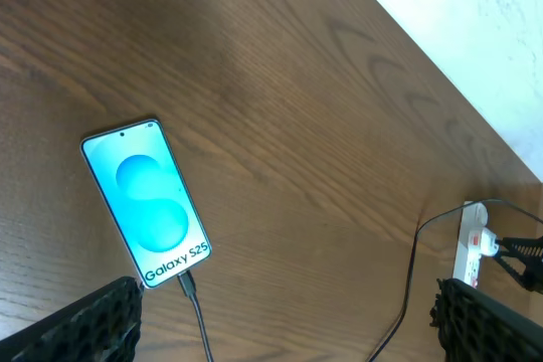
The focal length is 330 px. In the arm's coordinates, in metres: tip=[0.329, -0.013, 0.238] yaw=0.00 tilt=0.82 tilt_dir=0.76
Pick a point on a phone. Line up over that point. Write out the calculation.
Phone: at (127, 152)
Where the gripper would land: (117, 233)
Error right in the image: about 0.004 m
Error up in the image: about 0.071 m
Image right, in the arm's axes = (cos(yaw), sin(yaw)) = (cos(0.00), sin(0.00)) = (1.000, 0.000)
Image up, in the arm's axes = (-sin(yaw), cos(yaw)) = (0.000, 1.000)
Move = error right * image right + error up * image up = 0.004 * (1.000, 0.000) + 0.071 * (0.000, 1.000) = (0.004, 0.071) m
Goal = tip + move = (0.329, -0.013) + (0.004, 0.071) = (0.333, 0.058) m
Distance to move = sqrt(0.004^2 + 0.071^2) = 0.071 m
Already lined up (within 0.02 m)? 0.071 >= 0.02, so no
